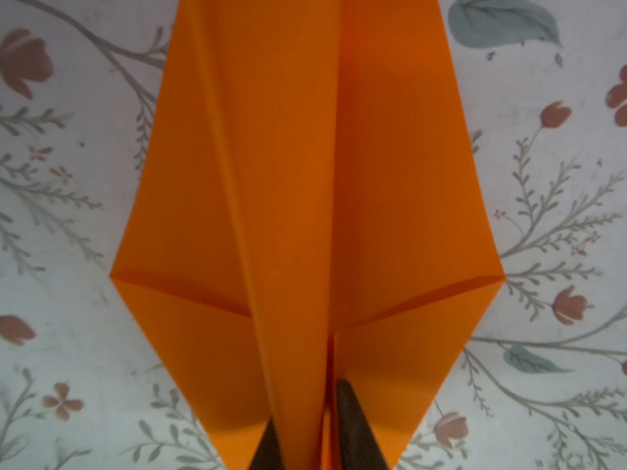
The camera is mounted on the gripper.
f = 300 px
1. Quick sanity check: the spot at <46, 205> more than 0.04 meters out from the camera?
yep
